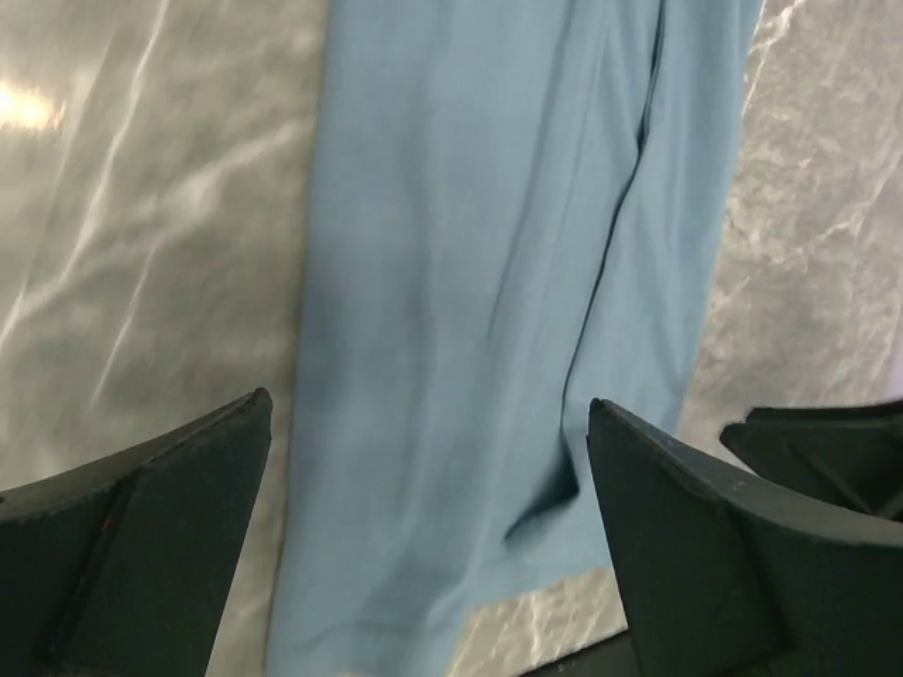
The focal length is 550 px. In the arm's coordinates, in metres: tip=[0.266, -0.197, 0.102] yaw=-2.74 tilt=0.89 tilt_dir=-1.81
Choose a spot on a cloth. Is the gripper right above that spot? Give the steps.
Cloth: pixel (525, 155)
Going straight down, the gripper lands at: (303, 347)
Error right in the picture ≈ 0.111 m
Error up in the picture ≈ 0.081 m
Picture right, in the arm's axes = (cos(yaw), sin(yaw)) = (cos(-2.74), sin(-2.74)) = (-0.920, -0.391)
Picture up, in the arm's axes = (-sin(yaw), cos(yaw)) = (0.391, -0.920)
Move = error right · picture right + error up · picture up = 0.111 · (-0.920, -0.391) + 0.081 · (0.391, -0.920) = (-0.070, -0.118) m
Target = tip + move = (0.266, -0.197) + (-0.070, -0.118) = (0.196, -0.315) m
Length of the move = √((-0.070)² + (-0.118)²) = 0.137 m
Lined up (within 0.02 m)? 0.137 ≥ 0.02, so no
